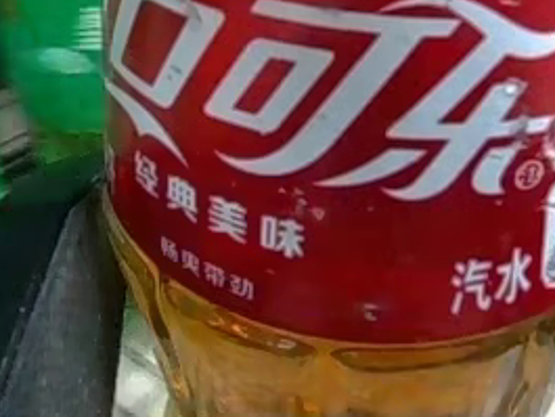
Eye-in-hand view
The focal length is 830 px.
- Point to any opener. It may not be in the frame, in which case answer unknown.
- unknown
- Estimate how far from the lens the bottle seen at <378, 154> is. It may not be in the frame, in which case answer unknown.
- about 0.060 meters
